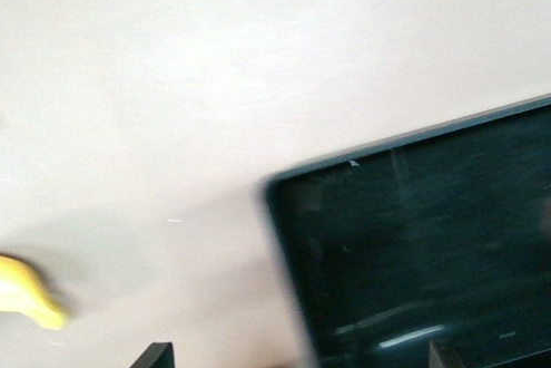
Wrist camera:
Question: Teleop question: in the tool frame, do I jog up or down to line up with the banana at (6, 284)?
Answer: down

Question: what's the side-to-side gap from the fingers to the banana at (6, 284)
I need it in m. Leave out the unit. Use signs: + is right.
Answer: -0.230

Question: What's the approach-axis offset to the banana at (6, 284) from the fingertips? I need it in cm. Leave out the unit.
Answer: 14.8

